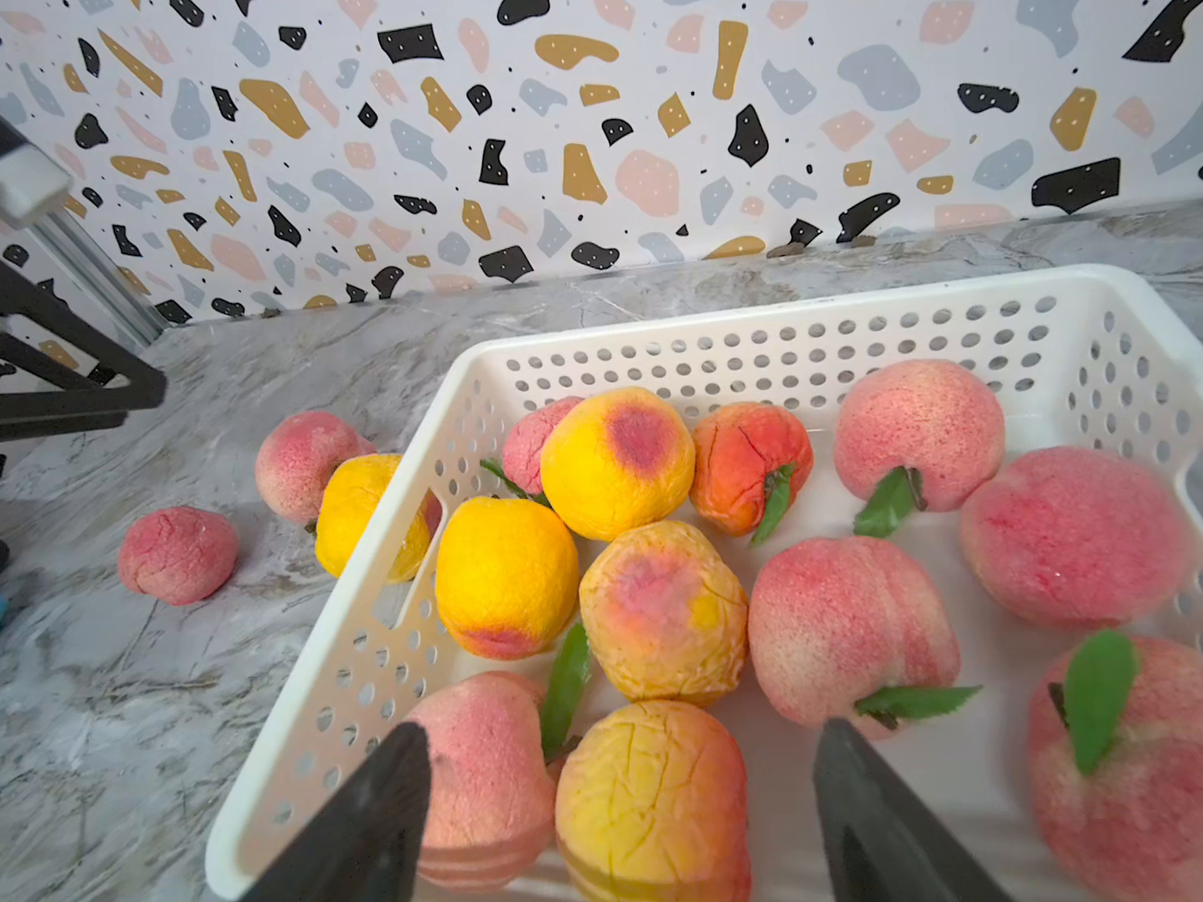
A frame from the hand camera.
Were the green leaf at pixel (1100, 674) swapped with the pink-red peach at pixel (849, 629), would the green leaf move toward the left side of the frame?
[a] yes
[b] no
a
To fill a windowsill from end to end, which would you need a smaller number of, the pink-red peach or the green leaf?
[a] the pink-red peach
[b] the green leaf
a
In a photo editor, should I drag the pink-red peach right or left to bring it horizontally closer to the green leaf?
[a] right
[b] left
a
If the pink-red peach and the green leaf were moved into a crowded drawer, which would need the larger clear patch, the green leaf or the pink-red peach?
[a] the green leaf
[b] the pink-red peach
b
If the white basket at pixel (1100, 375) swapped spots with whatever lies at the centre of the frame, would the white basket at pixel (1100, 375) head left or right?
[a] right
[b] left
b
